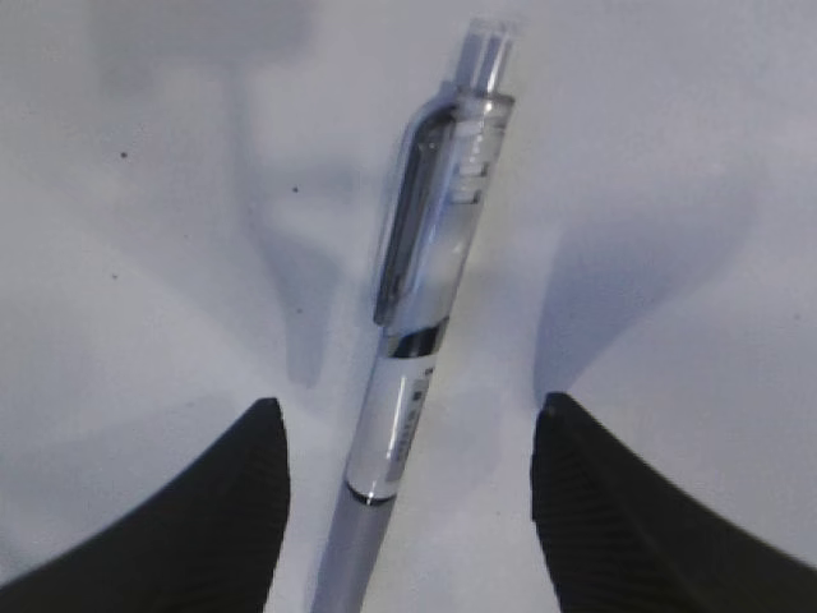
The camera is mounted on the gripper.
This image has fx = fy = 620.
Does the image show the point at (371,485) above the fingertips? no
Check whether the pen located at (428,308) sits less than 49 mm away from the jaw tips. yes
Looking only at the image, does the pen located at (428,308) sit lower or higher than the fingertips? higher
